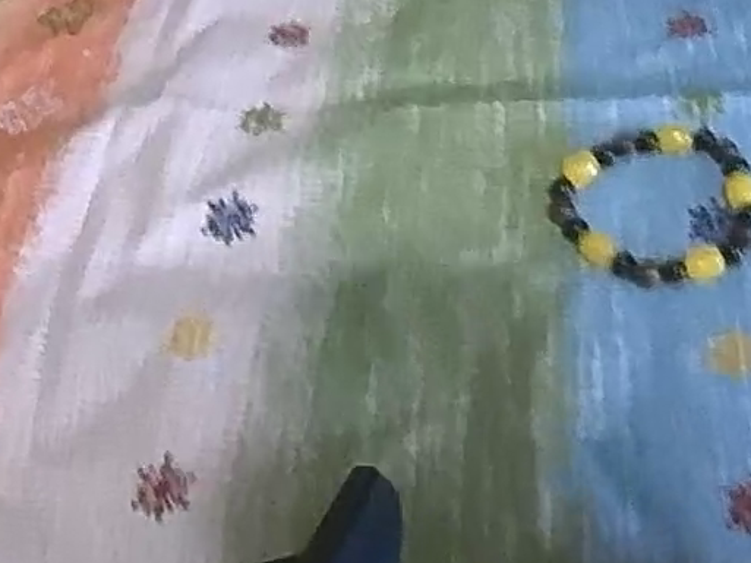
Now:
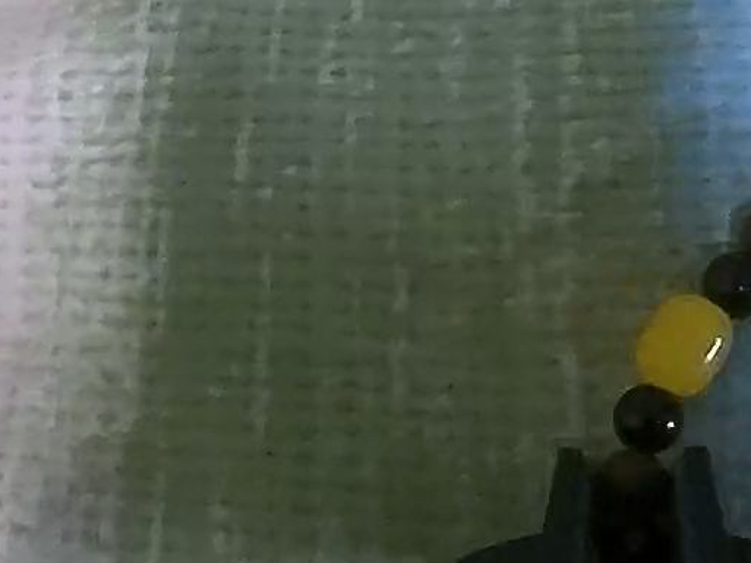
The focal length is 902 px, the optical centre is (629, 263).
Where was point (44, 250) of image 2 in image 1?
[288, 243]
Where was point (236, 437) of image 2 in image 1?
[379, 310]
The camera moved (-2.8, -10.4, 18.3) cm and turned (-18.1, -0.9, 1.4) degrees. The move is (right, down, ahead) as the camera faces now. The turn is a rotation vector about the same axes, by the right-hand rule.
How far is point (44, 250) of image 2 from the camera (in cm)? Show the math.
In image 1: (288, 243)
Lens distortion: too large to triangulate
Depth ≈ 12.4 cm
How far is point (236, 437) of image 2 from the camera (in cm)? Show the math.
In image 1: (379, 310)
Lens distortion: too large to triangulate
Depth ≈ 11.8 cm
